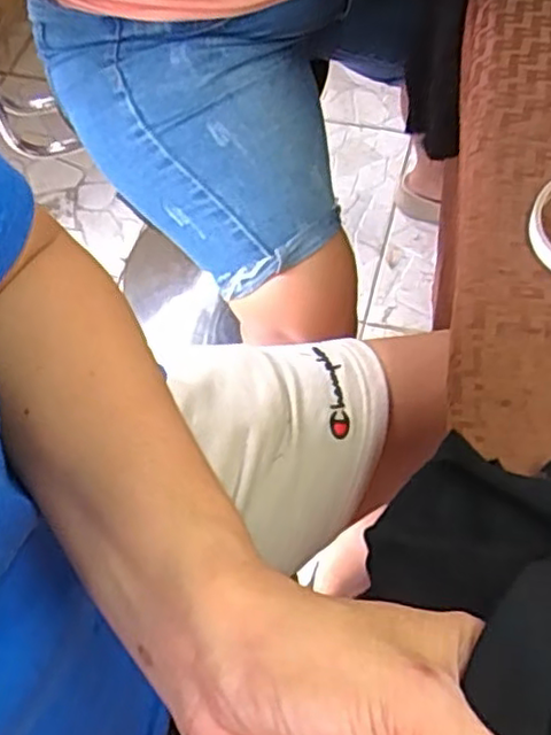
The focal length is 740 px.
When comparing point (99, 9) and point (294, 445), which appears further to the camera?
point (99, 9)

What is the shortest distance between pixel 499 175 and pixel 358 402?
192 millimetres

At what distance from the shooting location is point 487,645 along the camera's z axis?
21.8 centimetres

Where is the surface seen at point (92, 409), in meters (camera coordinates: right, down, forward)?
(-0.068, 0.015, 0.286)

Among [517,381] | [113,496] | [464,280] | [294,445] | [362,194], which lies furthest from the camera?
[362,194]

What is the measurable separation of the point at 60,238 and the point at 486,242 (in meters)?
0.25

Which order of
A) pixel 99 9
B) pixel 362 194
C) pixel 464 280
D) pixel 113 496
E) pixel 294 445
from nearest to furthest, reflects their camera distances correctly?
pixel 113 496 < pixel 464 280 < pixel 294 445 < pixel 99 9 < pixel 362 194

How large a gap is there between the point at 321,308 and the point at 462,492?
15.53 inches

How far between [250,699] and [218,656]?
0.57 inches

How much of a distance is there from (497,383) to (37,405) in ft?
0.77

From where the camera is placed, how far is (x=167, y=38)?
2.180 feet

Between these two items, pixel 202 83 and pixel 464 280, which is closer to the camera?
pixel 464 280

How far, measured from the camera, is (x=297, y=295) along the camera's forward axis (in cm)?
69.4

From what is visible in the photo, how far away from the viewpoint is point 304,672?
198 mm

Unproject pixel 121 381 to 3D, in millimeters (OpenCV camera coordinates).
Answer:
(-60, 5, 296)

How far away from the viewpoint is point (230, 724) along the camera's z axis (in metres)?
0.21

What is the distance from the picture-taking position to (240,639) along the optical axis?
0.690ft

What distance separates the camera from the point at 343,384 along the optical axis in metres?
0.55

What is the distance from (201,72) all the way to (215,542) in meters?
0.54

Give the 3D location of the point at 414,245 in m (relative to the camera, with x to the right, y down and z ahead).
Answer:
(0.241, -0.211, 1.253)

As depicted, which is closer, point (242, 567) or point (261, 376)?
point (242, 567)

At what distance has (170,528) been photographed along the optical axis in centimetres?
24.1

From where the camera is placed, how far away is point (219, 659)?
210mm
